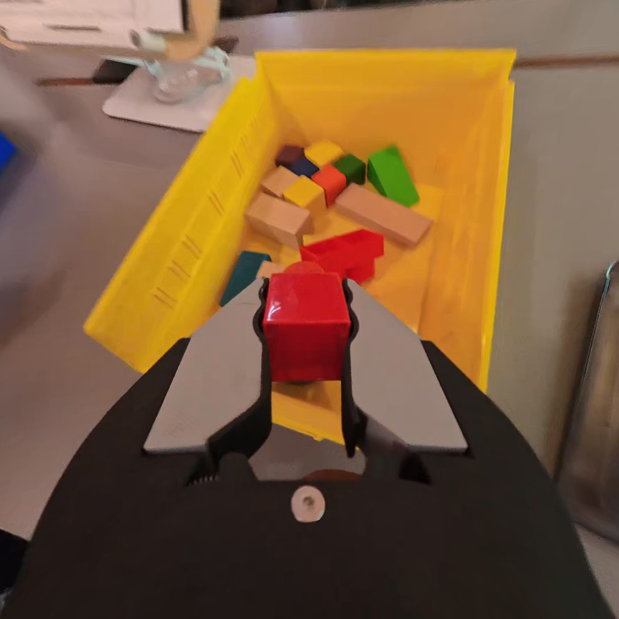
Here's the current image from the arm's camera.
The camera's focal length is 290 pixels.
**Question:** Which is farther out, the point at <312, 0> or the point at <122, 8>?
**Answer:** The point at <312, 0>.

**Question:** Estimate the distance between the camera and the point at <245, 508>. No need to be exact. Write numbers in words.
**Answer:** Five centimetres.

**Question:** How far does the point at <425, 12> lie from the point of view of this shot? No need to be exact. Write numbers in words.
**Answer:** Forty-three centimetres.

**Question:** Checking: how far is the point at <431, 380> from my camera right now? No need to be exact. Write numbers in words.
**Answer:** Eight centimetres.

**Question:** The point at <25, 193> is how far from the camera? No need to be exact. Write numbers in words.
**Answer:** Thirty-nine centimetres.

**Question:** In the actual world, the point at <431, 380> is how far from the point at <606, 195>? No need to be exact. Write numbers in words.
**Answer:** Thirty-three centimetres.

